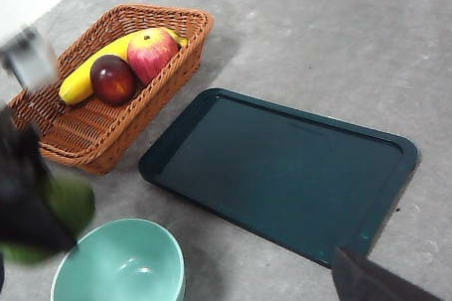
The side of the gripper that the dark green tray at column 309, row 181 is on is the right.
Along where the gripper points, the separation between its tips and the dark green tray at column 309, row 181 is 31.5 cm.
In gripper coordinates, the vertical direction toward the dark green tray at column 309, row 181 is down.
